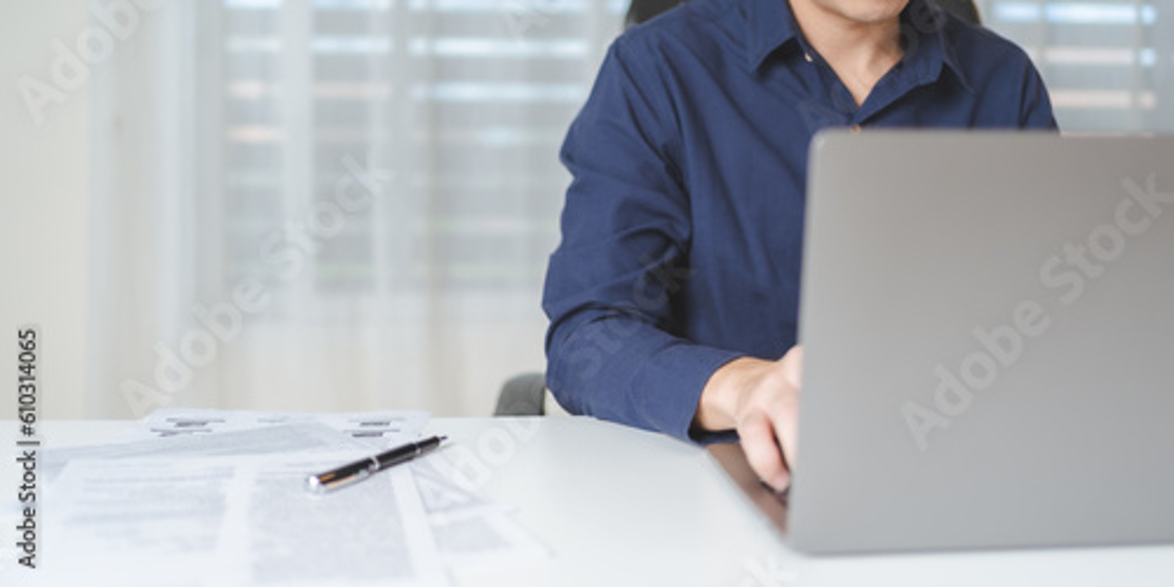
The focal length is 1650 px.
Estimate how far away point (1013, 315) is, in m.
1.049
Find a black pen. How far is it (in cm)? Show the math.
Pixel: (369, 466)
Endpoints: (306, 487), (447, 437)
Apparent span = √((447 - 306)² + (487 - 437)²) = 150 px
Actual span ≈ 11.3 cm
Distance from the camera = focal length · actual span / apparent span = 1650 · 11.3 / 150 = 124.3 cm
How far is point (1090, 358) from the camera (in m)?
1.065
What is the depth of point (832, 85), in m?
1.775
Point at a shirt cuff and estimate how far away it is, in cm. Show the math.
Pixel: (682, 388)
Endpoints: (672, 435), (689, 346)
Apparent span = √((689 - 672)² + (435 - 346)²) = 91 px
Actual span ≈ 7.8 cm
Distance from the camera = focal length · actual span / apparent span = 1650 · 7.8 / 91 = 141.4 cm
